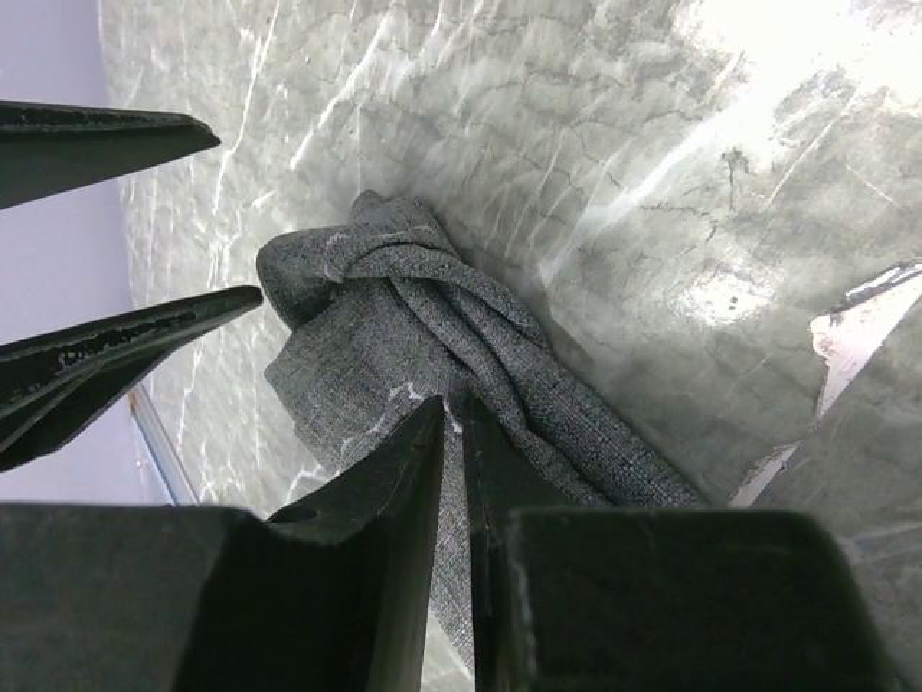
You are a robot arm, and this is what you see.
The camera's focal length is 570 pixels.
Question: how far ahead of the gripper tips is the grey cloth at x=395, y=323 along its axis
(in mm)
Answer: The grey cloth: 20 mm.

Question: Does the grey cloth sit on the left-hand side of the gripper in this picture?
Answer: Yes.

